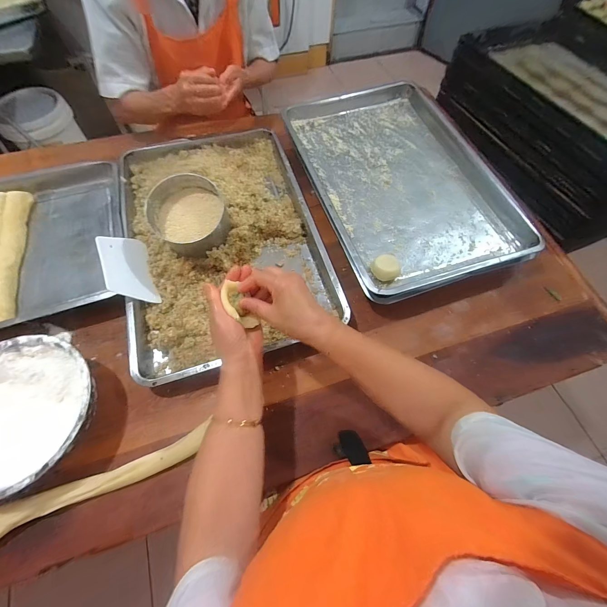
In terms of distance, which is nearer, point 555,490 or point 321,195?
point 555,490

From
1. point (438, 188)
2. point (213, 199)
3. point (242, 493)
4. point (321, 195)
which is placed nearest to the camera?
point (242, 493)

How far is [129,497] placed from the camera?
1.423ft

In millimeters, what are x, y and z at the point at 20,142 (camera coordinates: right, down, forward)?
(-1298, -740, 1302)

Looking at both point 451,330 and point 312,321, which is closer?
point 312,321

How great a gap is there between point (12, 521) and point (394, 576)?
0.555 meters

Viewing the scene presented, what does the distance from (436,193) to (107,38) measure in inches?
31.95

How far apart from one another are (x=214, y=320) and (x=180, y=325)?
7.49 inches

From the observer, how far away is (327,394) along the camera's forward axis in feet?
1.664

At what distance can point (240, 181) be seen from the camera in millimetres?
676

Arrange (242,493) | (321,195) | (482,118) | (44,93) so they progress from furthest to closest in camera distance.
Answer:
(44,93) > (482,118) > (321,195) > (242,493)

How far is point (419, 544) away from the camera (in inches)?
6.90

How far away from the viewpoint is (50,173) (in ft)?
2.268

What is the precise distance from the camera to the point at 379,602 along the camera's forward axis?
6.28 inches

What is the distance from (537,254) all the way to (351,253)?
1.293 ft

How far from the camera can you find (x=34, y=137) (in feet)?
4.399

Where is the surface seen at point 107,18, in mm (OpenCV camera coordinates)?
(-412, -598, 596)

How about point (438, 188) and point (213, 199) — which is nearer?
point (213, 199)

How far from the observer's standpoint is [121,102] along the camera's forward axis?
685mm

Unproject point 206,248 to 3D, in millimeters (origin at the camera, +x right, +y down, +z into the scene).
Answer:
(-186, -105, 546)

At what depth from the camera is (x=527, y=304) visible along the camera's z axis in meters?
0.609

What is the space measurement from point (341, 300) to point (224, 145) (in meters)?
0.540

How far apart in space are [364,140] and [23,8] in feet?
4.642
